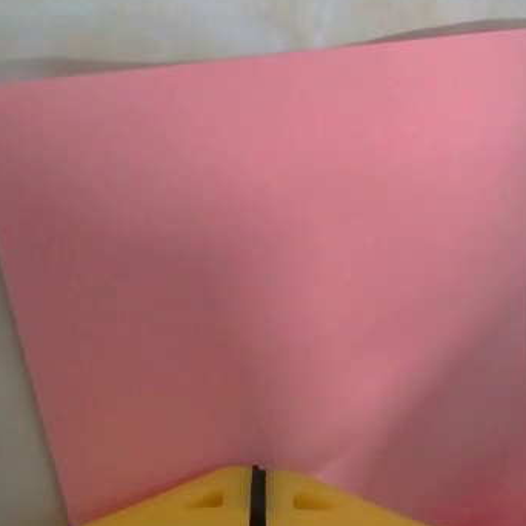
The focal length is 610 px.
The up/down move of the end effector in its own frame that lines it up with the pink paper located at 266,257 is 4 centimeters up.
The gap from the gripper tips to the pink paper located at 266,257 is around 4 centimeters.
